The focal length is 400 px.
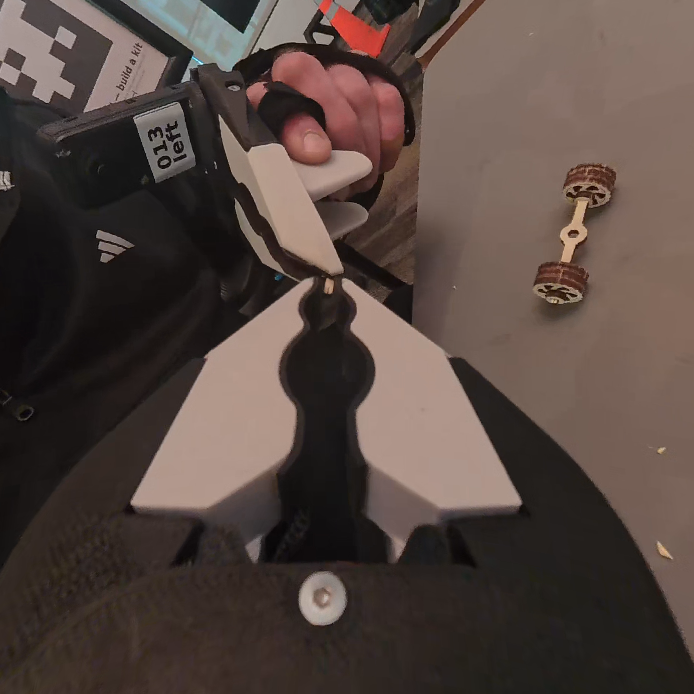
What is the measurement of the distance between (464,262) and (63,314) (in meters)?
0.27

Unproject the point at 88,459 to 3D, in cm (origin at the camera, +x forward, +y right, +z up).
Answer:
(7.0, -4.5, -1.9)

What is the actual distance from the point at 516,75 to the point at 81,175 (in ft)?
1.04

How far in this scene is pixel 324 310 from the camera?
0.419ft

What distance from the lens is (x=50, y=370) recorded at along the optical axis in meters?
0.24

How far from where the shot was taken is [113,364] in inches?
10.47

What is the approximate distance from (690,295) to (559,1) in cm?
28.5

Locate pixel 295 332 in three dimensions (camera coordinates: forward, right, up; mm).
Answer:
(102, -14, 4)

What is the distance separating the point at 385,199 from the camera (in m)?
1.94

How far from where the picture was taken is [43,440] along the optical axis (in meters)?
0.23

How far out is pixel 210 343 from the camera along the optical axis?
12.06 inches

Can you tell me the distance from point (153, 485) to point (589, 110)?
0.971 ft

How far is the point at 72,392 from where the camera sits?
0.25m

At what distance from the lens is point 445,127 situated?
0.36 m

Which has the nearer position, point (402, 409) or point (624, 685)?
point (624, 685)

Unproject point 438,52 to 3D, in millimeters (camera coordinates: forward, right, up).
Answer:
(442, 103, 340)

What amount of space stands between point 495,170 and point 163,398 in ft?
0.93

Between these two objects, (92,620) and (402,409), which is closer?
(92,620)

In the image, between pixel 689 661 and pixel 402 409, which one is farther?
pixel 402 409

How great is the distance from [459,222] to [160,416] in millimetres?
271

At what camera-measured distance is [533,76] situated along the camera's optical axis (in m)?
0.29
